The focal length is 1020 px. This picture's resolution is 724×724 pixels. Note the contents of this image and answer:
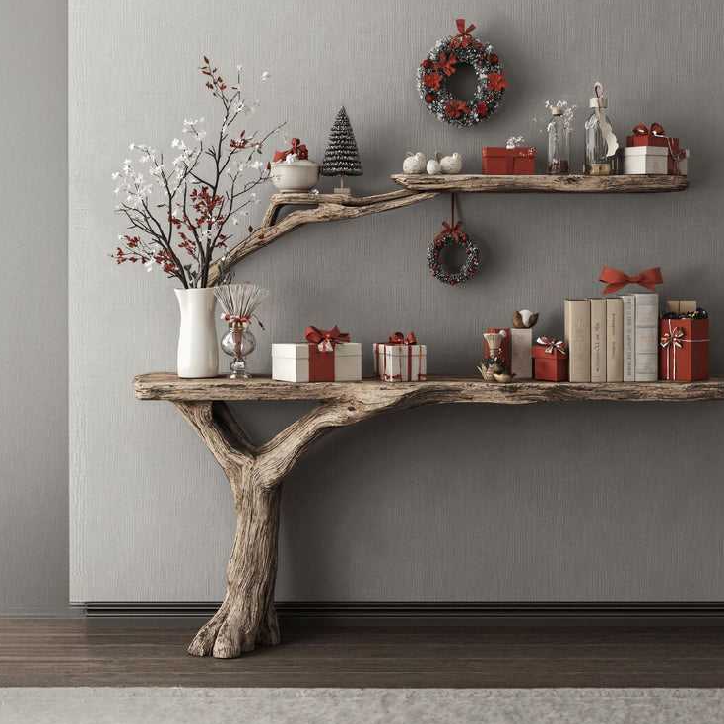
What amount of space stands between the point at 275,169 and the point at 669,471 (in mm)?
1615

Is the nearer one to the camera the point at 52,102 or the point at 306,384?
the point at 306,384

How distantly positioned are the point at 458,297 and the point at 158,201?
40.7 inches

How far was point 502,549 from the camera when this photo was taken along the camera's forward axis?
3.37m

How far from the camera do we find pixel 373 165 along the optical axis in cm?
332

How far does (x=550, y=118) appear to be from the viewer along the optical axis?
3.31m

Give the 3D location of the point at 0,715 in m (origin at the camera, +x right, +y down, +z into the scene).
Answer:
(-0.93, 0.91, 2.70)

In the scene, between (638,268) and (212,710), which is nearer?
(212,710)

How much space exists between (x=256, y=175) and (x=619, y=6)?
1.31 metres

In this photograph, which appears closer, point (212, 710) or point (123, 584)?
point (212, 710)

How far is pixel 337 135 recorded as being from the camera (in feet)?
10.5

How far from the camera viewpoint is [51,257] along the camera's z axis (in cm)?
359

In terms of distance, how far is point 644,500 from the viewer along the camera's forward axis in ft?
11.0

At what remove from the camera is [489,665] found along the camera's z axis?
3.03 metres

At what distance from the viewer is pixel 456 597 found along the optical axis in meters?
3.38

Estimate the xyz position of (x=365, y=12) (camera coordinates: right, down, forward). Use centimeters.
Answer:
(1, -114, 330)

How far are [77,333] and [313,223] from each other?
86 centimetres

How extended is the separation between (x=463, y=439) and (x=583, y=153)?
1022mm

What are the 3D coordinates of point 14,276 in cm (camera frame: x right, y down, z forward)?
(-121, -30, 360)

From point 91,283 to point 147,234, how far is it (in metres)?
0.24

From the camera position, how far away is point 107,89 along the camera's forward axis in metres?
3.35
